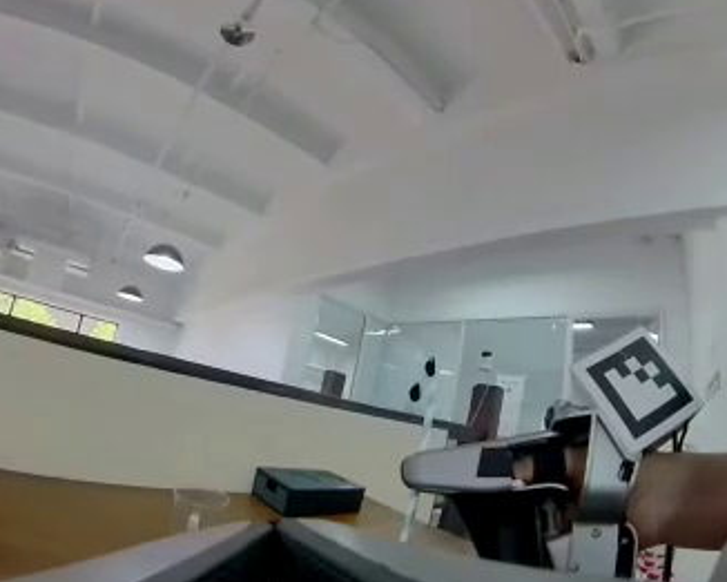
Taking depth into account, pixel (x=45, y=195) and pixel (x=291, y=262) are 4.01 meters apart.
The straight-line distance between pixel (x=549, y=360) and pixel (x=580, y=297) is 0.74 meters.
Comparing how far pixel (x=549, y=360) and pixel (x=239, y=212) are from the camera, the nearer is pixel (x=549, y=360).
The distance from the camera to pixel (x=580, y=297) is 3.41 meters.
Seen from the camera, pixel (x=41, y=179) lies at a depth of 3.31 meters.
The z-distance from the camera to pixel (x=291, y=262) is 3.99 meters.
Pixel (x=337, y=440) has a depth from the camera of 0.92 meters.
